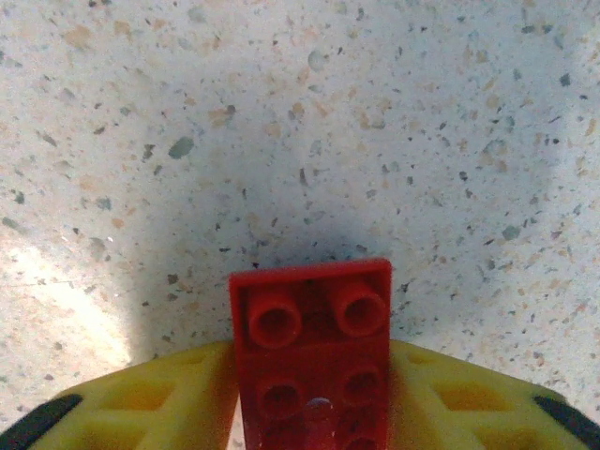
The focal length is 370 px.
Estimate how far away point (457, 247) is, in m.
0.09
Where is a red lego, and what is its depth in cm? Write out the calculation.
Pixel: (311, 325)
Opposite edges: (236, 354), (388, 354)
Span in pixels = 388 - 236 = 152 px
Physical span ≈ 3.2 cm
Distance = focal length * physical span / span in pixels = 370 * 3.2 / 152 = 7.8 cm
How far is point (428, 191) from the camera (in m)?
0.09
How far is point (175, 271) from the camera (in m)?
0.08
